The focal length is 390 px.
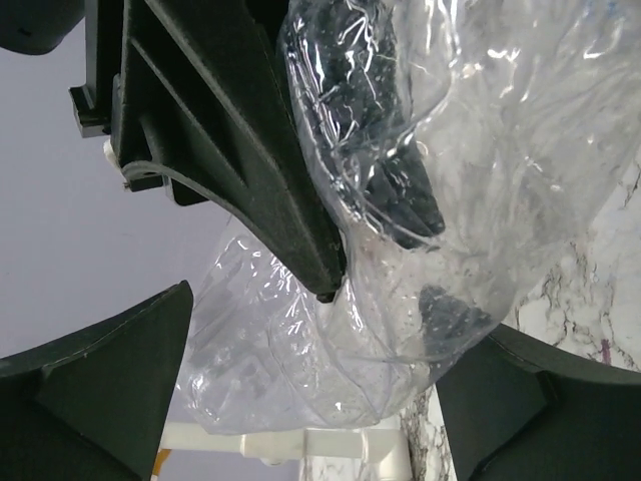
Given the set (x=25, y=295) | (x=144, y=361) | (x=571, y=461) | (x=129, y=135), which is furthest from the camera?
(x=25, y=295)

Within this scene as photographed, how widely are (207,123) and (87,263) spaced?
608mm

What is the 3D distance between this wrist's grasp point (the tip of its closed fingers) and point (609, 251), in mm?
233

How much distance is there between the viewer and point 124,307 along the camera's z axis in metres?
0.619

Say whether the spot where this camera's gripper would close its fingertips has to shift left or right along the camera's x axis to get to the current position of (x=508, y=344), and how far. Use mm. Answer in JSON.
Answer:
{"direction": "right", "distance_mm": 50}

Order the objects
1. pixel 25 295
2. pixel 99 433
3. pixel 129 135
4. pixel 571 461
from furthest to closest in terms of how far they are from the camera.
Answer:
pixel 25 295 → pixel 129 135 → pixel 99 433 → pixel 571 461

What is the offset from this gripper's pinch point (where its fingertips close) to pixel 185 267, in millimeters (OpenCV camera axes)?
(-225, 18, 510)

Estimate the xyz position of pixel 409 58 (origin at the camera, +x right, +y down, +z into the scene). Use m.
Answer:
(0.016, -0.036, 0.075)

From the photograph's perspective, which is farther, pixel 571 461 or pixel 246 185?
pixel 246 185

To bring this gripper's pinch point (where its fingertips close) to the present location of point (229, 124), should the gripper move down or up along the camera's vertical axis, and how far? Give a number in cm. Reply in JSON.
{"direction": "up", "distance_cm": 4.9}

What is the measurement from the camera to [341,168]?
3.13 inches

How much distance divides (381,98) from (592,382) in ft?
0.202

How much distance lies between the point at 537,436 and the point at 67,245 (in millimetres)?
676

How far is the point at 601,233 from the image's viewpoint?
0.889ft

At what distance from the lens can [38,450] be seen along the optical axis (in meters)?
0.070

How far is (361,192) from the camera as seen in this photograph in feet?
0.256

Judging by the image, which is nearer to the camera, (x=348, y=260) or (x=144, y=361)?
(x=348, y=260)

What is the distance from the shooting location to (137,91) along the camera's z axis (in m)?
0.114

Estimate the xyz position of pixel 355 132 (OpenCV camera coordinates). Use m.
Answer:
(0.006, -0.023, 0.079)

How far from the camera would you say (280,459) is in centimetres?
41.0

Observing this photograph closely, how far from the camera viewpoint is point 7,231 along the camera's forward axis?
0.562 m

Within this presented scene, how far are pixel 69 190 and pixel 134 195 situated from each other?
0.299ft

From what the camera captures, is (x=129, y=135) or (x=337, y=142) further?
(x=129, y=135)

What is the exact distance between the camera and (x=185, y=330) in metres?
0.143

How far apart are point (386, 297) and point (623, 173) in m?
0.271

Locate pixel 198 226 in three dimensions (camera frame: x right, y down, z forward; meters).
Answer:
(-0.214, -0.032, 0.672)

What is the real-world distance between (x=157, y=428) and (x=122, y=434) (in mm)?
22
